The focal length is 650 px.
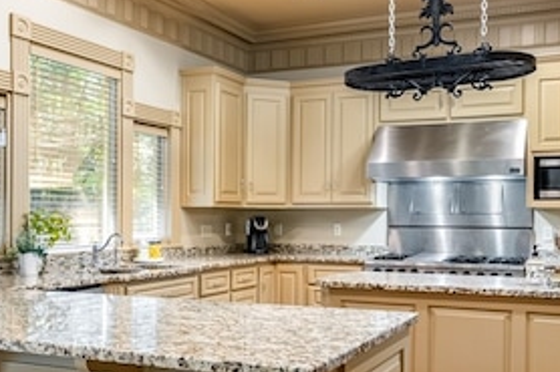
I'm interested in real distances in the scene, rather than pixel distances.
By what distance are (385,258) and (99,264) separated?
229cm

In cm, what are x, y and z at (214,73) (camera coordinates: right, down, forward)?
(-51, -90, 536)

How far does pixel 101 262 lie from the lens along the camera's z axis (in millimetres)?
4363

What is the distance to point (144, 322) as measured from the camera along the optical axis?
2.00 metres

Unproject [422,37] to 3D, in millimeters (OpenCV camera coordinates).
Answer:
(1191, -1233, 5435)

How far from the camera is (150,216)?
16.9 ft

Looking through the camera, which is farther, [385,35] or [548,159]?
[385,35]

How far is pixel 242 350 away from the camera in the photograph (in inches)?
62.2

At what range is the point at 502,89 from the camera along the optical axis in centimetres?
497

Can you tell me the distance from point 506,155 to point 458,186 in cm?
71

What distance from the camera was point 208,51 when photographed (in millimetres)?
5747

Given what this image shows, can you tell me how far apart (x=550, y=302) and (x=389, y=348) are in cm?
122

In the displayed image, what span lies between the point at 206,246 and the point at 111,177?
128 centimetres

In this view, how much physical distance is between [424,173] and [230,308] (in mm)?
3140

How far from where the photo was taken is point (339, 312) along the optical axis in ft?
7.02

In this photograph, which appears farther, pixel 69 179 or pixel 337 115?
pixel 337 115

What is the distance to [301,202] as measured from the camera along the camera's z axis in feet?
18.9

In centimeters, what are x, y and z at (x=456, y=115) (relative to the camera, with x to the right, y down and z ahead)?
(142, -56, 517)

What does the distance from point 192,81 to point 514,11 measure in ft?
8.67

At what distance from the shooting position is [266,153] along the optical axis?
573 cm
